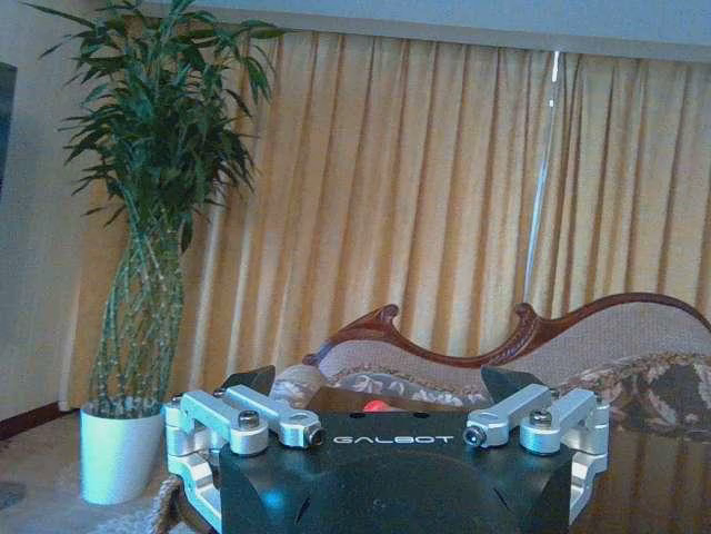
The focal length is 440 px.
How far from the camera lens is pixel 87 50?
1879mm

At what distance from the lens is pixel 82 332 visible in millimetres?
2472

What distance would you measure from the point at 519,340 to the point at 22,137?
7.996 ft

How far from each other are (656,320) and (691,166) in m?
1.12

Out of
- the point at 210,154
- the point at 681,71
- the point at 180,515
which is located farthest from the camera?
the point at 681,71

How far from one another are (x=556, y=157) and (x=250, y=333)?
191.1 centimetres

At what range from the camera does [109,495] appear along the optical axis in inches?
65.86

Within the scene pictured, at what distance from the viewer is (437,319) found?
7.750 ft

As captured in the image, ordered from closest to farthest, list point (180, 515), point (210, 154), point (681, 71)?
point (180, 515), point (210, 154), point (681, 71)

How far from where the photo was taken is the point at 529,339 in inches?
71.64

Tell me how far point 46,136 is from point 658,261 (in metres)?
3.21

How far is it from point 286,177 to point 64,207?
3.900ft

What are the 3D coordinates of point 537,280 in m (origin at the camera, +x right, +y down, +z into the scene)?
(0.942, 0.040, 2.299)

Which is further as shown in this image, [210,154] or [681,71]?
[681,71]

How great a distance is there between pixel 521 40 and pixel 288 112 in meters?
1.30

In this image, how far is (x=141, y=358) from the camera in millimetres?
1929

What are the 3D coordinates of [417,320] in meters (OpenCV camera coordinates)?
(0.316, 0.257, 2.357)

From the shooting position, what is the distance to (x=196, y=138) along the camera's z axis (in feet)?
5.70

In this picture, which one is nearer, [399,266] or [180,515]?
[180,515]

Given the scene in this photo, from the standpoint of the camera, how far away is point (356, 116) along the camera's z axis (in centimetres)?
241.8

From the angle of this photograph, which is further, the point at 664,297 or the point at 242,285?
the point at 242,285

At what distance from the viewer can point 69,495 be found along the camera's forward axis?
5.595ft

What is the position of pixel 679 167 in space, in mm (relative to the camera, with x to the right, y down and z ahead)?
(1714, -566, 2317)
